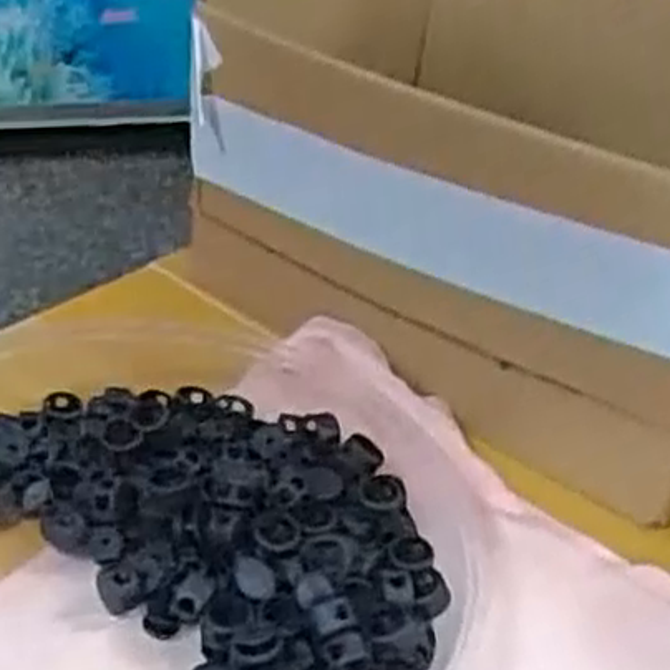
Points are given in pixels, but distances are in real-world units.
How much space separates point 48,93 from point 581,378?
1366 mm

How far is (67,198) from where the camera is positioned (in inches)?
67.02

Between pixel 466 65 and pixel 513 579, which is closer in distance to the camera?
pixel 513 579

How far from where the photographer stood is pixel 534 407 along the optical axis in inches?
19.64

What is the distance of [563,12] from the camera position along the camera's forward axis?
647 millimetres

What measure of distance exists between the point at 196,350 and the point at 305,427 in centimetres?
6.9

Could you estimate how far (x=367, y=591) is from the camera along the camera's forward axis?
40.6 centimetres

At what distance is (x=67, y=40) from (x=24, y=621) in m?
1.362

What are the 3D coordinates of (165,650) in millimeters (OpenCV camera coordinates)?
(-59, 109, 405)

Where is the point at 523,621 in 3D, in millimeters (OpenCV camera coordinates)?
(69, 105, 433)

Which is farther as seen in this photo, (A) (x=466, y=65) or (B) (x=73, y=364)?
(A) (x=466, y=65)

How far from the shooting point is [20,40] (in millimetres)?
1620

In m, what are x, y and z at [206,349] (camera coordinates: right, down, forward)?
(-0.058, 0.006, 0.522)

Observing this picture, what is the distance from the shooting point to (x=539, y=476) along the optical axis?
1.648ft

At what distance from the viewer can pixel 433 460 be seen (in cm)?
46.3

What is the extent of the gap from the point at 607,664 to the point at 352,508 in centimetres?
10.7

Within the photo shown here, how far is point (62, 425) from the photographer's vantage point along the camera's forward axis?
47.5 cm

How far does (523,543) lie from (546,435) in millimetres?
54

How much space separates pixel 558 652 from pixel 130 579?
156 mm

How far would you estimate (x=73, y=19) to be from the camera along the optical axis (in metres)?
1.610
